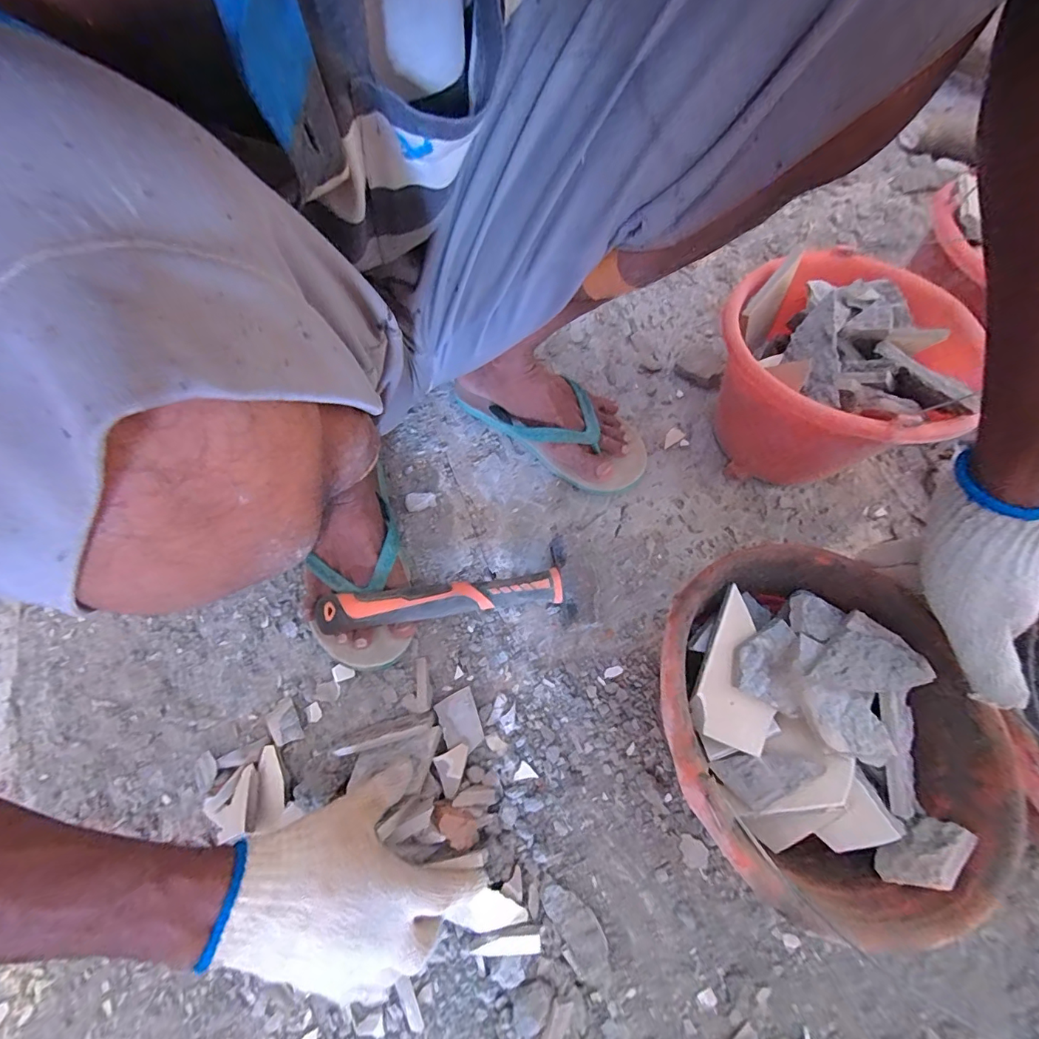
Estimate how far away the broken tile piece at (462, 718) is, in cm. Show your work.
Edge pixels: (454, 692), (472, 751)
Real size ≈ 6.3 cm
Size in the image = √((472 - 454)² + (751 - 692)²) = 62 px
Focal length ≈ 450 px
Depth = focal length · real size / size in the image = 450 · 6.3 / 62 = 45.7 cm
